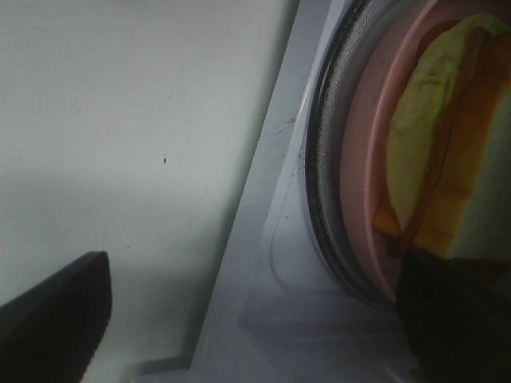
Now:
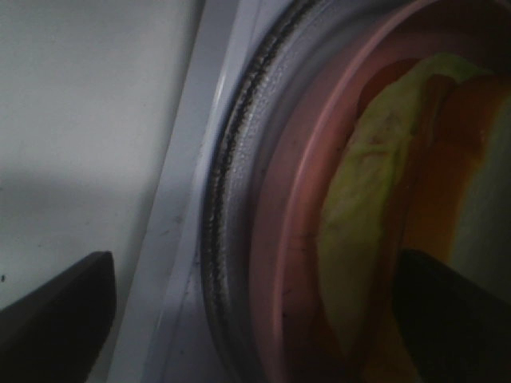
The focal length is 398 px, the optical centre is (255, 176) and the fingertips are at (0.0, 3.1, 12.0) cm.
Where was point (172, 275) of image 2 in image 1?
[283, 166]
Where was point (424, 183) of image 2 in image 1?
[467, 106]
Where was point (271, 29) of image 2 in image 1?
out of view
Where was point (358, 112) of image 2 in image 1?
[420, 53]
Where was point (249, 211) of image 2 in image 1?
[340, 128]
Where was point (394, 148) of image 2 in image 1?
[445, 79]
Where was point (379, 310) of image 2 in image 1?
[430, 198]
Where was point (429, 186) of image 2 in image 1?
[471, 107]
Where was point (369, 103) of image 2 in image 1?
[429, 44]
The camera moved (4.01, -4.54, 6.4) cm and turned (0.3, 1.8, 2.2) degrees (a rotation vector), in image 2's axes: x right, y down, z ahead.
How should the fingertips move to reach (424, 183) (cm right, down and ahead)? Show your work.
In image 1: (467, 106)
Lens distortion: small
Without the rotation = (467, 106) rotated by (-0.3, -1.8, -2.2) degrees = (448, 102)
Shift in y = 102 - 183 = -81 px
Pixels from centre = 102 - 176 = -74 px
Depth = (focal length * move down - pixels from centre * move ahead) / shift = (398 * (-4.54) - (-74) * 6.4) / (-81) = (-1806.92 - (-473.6)) / (-81) = -1333.32 / (-81) = 16.5 cm
Right of the camera = (x - centre x) * depth / focal length = (424 - 255) * 16.5 / 398 = 7.0 cm
Down from the camera = (y - centre y) * depth / focal length = (183 - 176) * 16.5 / 398 = 0.3 cm
From the fingertips = (right, down, depth) - fingertips = (7.0, 0.3, 16.5) - (0.0, 3.1, 12.0) = (7.0, -2.8, 4.5) cm
If I closed now, would that point be between the fingertips? no
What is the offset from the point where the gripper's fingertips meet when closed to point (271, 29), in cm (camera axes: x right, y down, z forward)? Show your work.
In image 1: out of view, so can't triangulate
Estimated depth: about 14.9 cm
Right of the camera = (x - centre x) * depth / focal length = (271 - 255) * 14.9 / 398 = 0.6 cm
Down from the camera = (y - centre y) * depth / focal length = (29 - 176) * 14.9 / 398 = -5.5 cm
From the fingertips = (right, down, depth) - fingertips = (0.6, -5.5, 14.9) - (0.0, 3.1, 12.0) = (0.6, -8.6, 2.9) cm
If I closed now, would that point be between the fingertips? no
